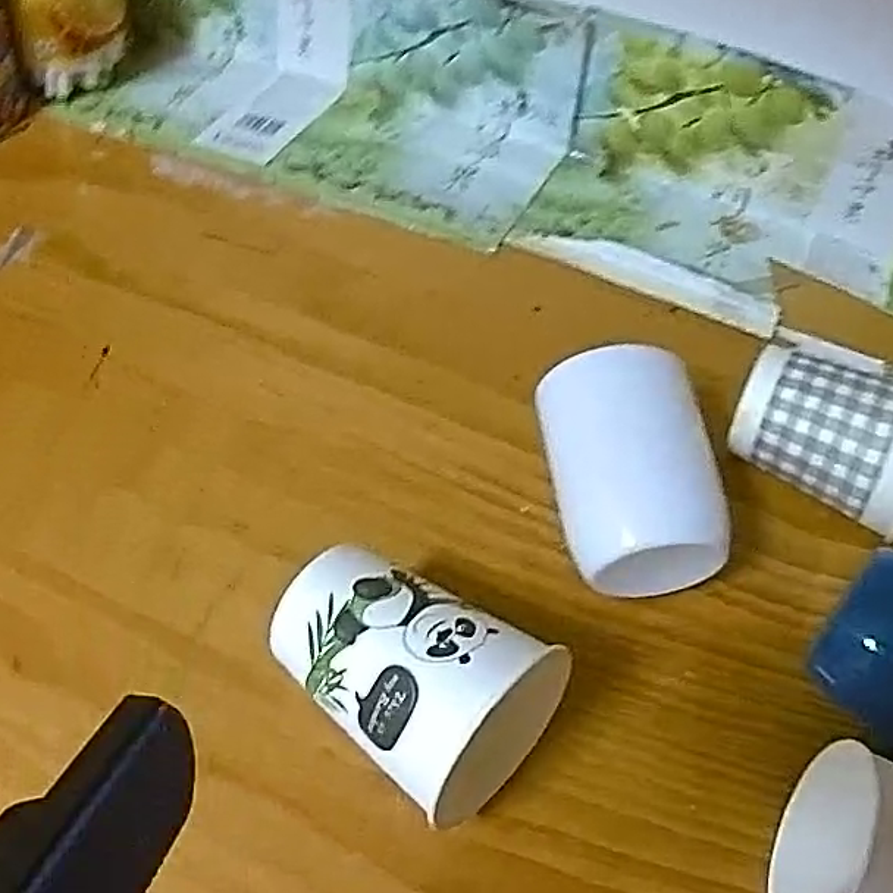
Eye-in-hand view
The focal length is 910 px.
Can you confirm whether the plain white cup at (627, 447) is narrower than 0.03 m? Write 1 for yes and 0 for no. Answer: 0
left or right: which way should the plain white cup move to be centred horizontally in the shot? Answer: left
